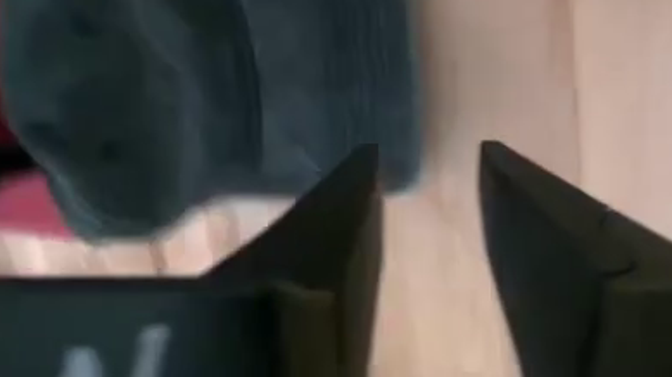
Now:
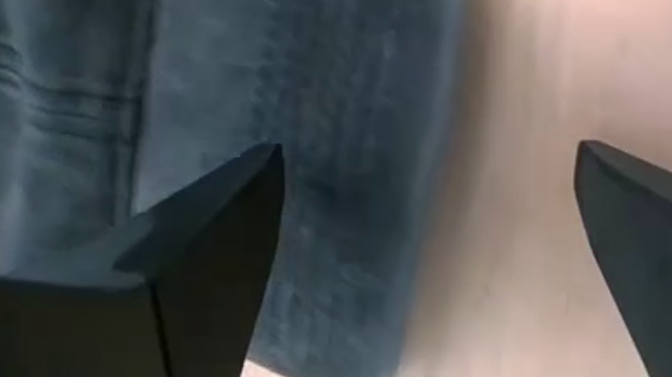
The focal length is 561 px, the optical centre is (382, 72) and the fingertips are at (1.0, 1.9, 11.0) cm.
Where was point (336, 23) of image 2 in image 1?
[353, 11]
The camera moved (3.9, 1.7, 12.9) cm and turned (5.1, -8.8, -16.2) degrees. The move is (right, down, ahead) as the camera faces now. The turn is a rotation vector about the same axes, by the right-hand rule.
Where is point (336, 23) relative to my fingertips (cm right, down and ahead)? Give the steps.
In image 1: (353, 11)
Lens distortion: small
With the camera's turn undone = (353, 11) rotated by (-5.1, 8.8, 16.2) degrees = (449, 67)
Parallax in x = 449 - 336 = 113 px
Pixels from centre = 449 - 382 = 67 px
Depth = (focal length · move right - pixels from centre · move ahead) / parallax = (561 · 3.9 - 67 · 12.9) / 113 = (2187.9 - 864.3) / 113 = 1323.6 / 113 = 11.7 cm
Right of the camera = (x - centre x) · depth / focal length = (336 - 382) · 11.7 / 561 = -1.0 cm
Down from the camera = (y - centre y) · depth / focal length = (23 - 72) · 11.7 / 561 = -1.0 cm
From the fingertips = (right, down, depth) - fingertips = (-1.0, -1.0, 11.7) - (1.0, 1.9, 11.0) = (-2.0, -2.9, 0.7) cm
Is that point where the fingertips would close? no
